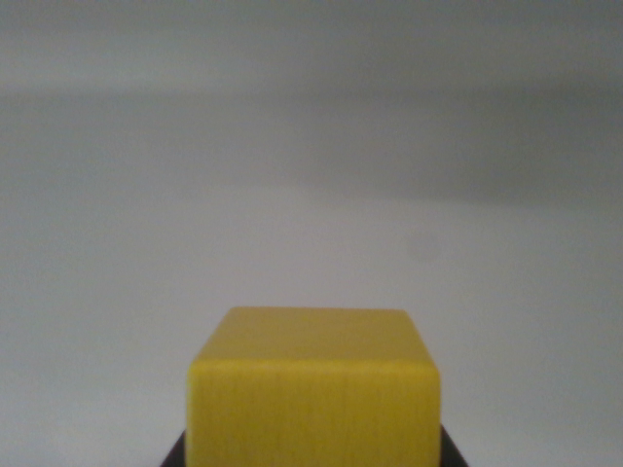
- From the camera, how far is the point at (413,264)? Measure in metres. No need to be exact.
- Around 0.25 metres.
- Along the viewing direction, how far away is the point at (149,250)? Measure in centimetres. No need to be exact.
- Around 26 centimetres.
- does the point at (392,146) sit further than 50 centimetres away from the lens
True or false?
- False.
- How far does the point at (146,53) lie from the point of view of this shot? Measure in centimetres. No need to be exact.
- Around 25 centimetres.
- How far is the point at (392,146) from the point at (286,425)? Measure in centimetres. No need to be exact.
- Around 17 centimetres.
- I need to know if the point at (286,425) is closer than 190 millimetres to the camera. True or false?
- True.
